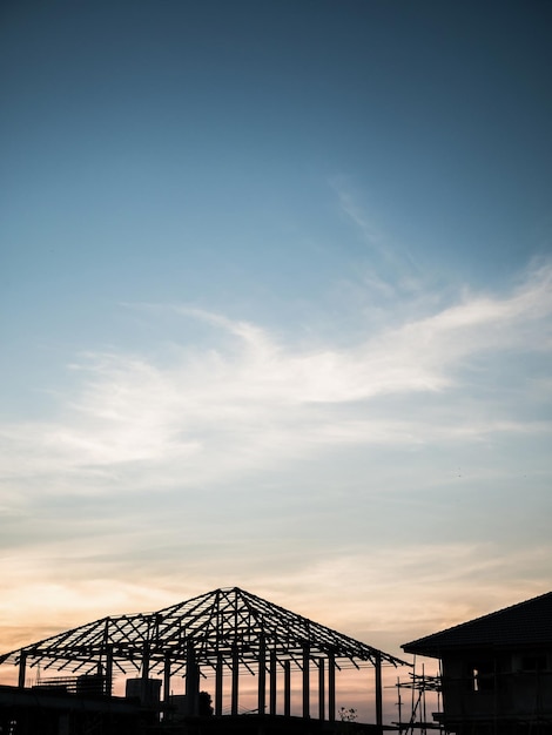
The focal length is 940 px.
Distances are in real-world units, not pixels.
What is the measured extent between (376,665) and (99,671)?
14812mm

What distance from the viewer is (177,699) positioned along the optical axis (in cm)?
4819

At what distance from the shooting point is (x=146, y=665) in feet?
159

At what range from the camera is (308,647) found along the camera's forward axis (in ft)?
156

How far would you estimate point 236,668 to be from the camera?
4841 centimetres

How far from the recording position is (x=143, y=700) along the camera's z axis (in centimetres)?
4709

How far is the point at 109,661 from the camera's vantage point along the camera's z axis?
4888 cm

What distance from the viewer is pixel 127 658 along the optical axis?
49.6 m

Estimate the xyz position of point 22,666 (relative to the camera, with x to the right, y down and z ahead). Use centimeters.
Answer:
(-1358, 1603, 5022)

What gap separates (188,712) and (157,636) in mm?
4031

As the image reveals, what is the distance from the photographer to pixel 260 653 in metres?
46.7

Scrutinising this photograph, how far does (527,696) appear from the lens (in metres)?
36.8

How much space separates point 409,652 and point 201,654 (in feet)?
44.4

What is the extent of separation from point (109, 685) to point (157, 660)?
10.3 feet

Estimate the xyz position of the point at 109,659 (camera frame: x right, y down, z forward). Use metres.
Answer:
(-8.70, 15.27, 49.00)

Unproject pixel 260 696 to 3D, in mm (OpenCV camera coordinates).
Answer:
(-776, 16130, 45844)
